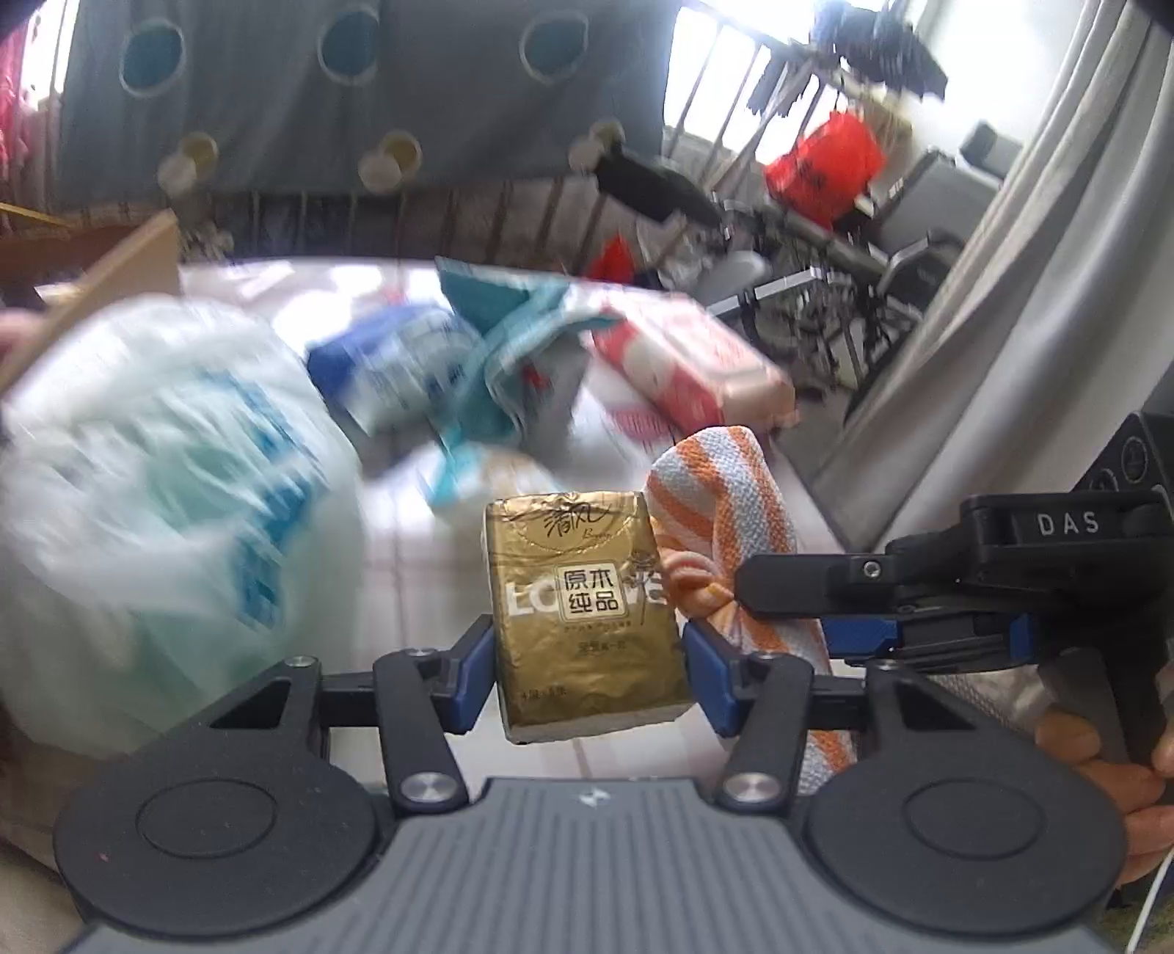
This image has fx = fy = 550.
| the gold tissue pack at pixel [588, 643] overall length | 62 mm |
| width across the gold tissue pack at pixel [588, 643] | 42 mm |
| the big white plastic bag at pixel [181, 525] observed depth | 120 mm |
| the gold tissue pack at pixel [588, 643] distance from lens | 125 mm |
